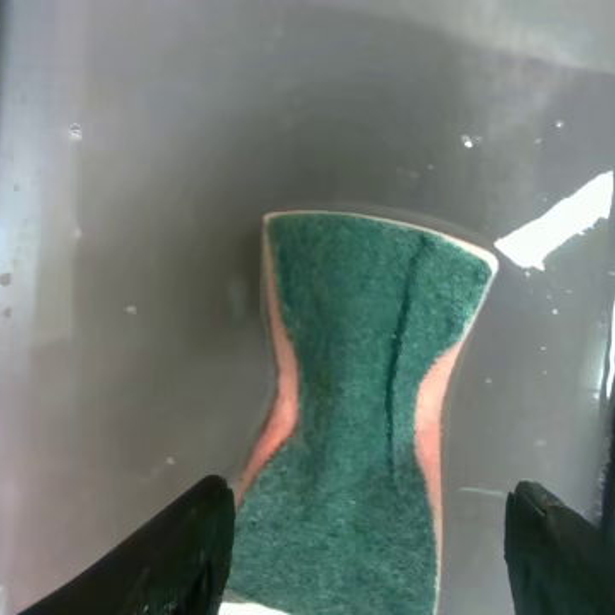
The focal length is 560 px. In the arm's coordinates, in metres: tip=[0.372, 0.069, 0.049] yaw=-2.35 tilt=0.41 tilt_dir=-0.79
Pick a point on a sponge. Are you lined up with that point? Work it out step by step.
Sponge: at (361, 393)
Where the gripper would land: (365, 481)
Gap right in the image ≈ -0.001 m
Gap up in the image ≈ 0.017 m
Image right, in the arm's axes = (cos(yaw), sin(yaw)) = (cos(-2.35), sin(-2.35)) = (-0.703, -0.711)
Image up, in the arm's axes = (-sin(yaw), cos(yaw)) = (0.711, -0.703)
Move = gap right · image right + gap up · image up = -0.001 · (-0.703, -0.711) + 0.017 · (0.711, -0.703) = (0.013, -0.011) m
New position = tip + move = (0.372, 0.069) + (0.013, -0.011) = (0.385, 0.058) m
Length of the move = √(0.013² + (-0.011)²) = 0.017 m
Lined up (within 0.02 m)? 0.017 < 0.02, so yes
